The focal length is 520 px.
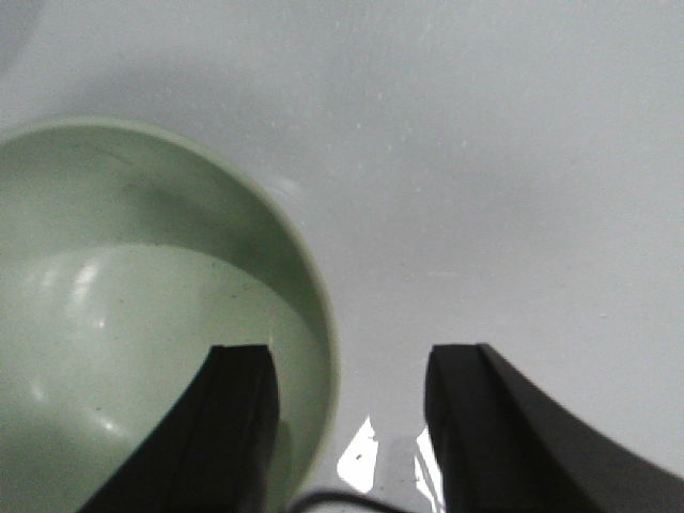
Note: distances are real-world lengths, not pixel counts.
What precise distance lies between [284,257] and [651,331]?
0.135 meters

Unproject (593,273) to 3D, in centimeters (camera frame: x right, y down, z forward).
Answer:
(9.2, 1.0, 19.2)

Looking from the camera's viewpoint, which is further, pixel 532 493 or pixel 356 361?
pixel 356 361

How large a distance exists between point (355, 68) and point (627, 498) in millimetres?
160

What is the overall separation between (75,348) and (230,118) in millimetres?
100

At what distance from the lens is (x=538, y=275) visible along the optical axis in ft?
0.634

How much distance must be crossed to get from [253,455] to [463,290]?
126 millimetres

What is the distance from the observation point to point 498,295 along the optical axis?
0.195 metres

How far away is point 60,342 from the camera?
18.7cm

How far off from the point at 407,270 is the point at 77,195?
114 mm

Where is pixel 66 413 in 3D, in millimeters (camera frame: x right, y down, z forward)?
(-96, 60, 187)

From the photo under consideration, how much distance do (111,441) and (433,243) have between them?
0.137 meters

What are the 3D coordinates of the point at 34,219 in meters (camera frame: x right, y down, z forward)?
(-0.095, -0.008, 0.166)

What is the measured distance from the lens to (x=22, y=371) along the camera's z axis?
7.07 inches

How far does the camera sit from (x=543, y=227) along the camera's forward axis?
0.192 metres

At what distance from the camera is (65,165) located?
15.3 centimetres

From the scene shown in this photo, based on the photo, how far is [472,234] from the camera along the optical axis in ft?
0.636

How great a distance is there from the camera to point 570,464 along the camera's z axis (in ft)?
0.235

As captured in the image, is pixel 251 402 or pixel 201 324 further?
pixel 201 324

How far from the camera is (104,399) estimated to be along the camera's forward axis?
0.194 meters

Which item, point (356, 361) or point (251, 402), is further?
point (356, 361)
